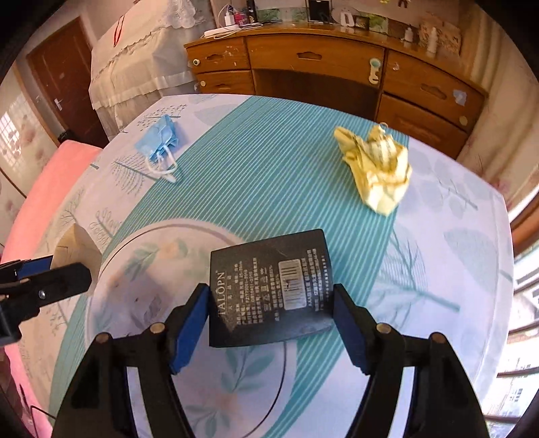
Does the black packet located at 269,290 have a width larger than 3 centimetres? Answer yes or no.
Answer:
yes
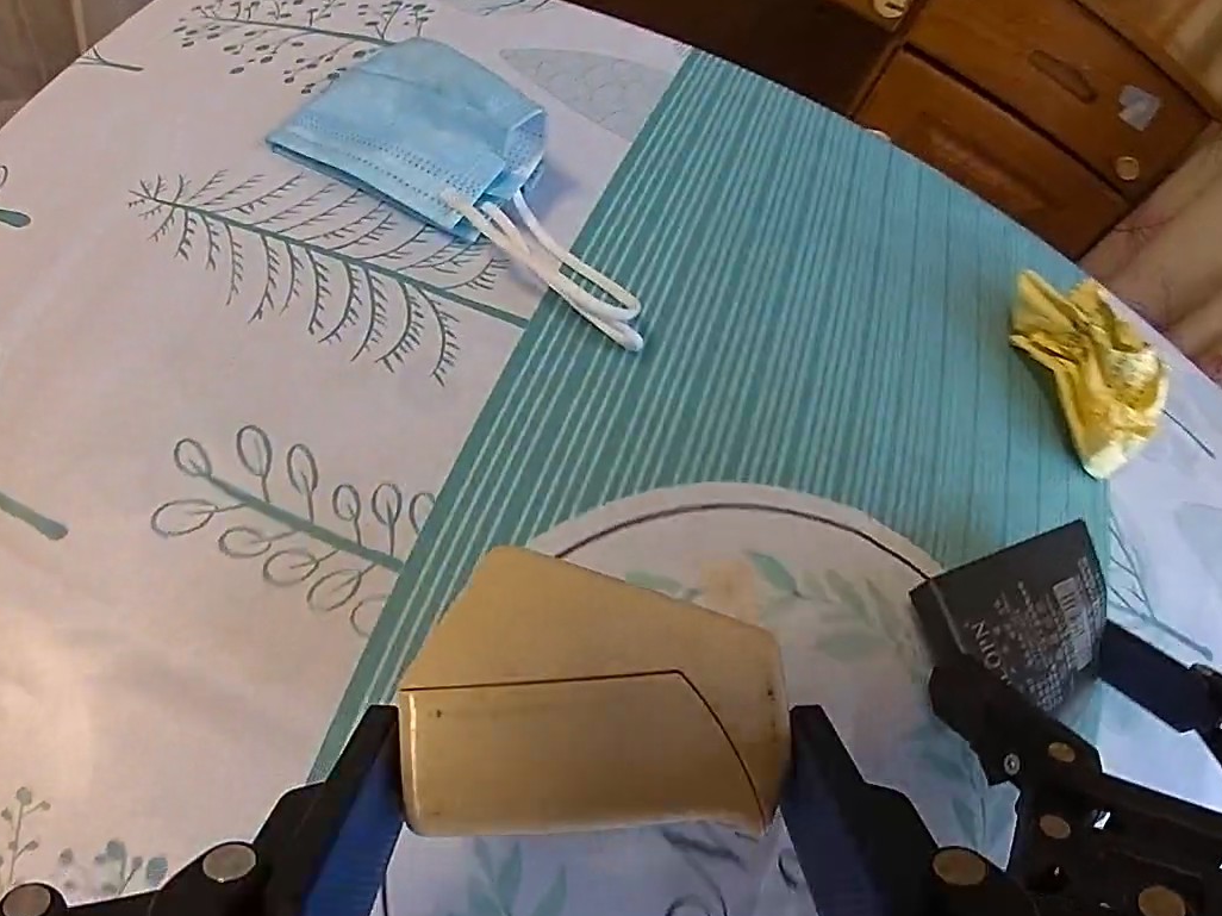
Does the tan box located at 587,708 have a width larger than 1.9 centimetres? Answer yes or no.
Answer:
yes
